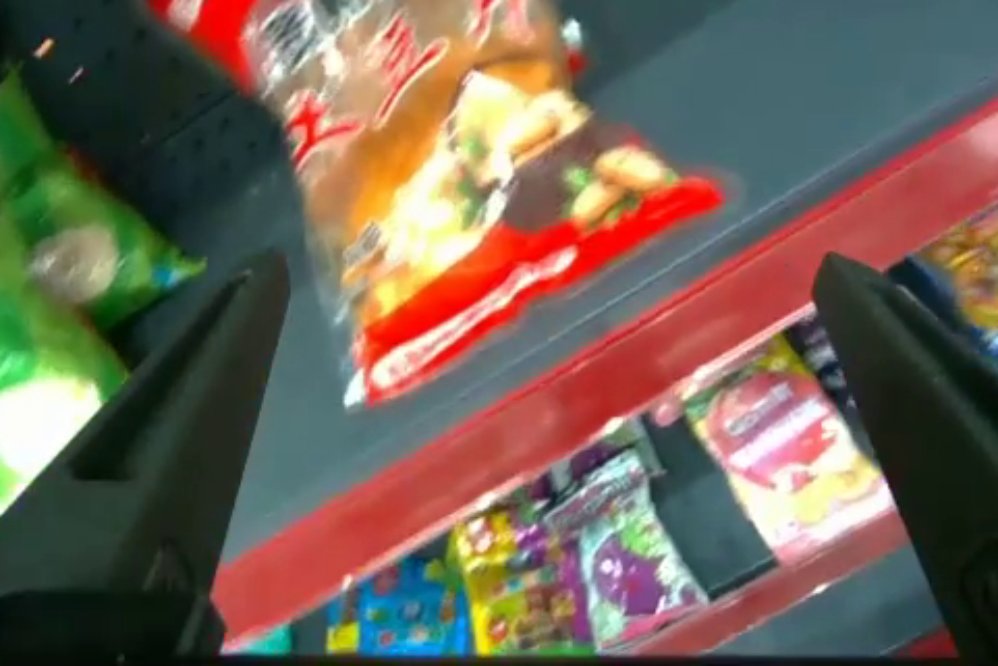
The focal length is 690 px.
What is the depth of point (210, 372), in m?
0.10
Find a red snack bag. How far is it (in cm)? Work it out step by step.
Pixel: (770, 428)
Edge pixels: (731, 484), (842, 415)
Apparent size = sqrt((842 - 731)^2 + (484 - 415)^2) = 131 px
Physical size: about 11.3 cm
Depth = focal length * physical size / apparent size = 690 * 11.3 / 131 = 59.5 cm
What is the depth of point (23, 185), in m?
0.40
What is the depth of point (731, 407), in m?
0.62
